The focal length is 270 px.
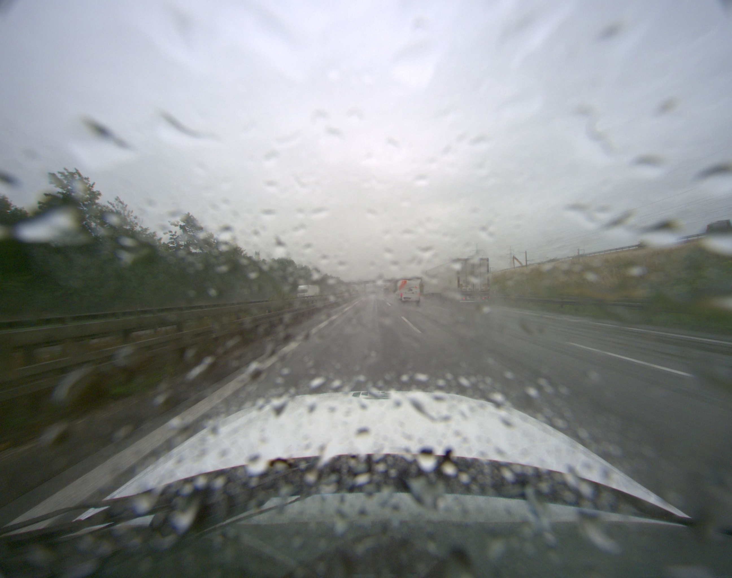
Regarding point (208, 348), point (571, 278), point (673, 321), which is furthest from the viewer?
point (571, 278)

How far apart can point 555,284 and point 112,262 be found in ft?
152

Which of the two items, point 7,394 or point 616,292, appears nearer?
point 7,394

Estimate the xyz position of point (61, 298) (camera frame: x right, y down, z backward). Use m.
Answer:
(-28.49, 1.00, -25.23)

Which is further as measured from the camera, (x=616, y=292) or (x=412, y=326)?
(x=616, y=292)

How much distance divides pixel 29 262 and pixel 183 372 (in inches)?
1318

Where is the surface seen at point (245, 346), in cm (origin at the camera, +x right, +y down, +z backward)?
(-361, 169, -790)

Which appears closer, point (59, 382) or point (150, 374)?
point (59, 382)

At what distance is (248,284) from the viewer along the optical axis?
64952 millimetres

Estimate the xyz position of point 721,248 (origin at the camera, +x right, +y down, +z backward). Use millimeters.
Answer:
(20558, -2257, -16073)

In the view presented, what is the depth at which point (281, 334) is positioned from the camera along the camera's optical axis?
9.95 metres

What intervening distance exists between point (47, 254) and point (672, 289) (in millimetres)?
47694

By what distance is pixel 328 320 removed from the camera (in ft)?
46.8

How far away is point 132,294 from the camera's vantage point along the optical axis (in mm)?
32877

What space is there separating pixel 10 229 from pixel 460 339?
127ft

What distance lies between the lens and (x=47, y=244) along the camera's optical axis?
2609cm

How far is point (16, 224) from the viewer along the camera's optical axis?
24.1m

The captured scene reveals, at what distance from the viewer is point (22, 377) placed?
3120mm

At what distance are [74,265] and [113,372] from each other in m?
33.7

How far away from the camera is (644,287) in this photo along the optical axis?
1625 cm

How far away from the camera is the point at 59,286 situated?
26483 mm

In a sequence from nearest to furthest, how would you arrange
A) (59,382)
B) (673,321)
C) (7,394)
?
(7,394) → (59,382) → (673,321)

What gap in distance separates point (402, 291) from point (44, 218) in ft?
127
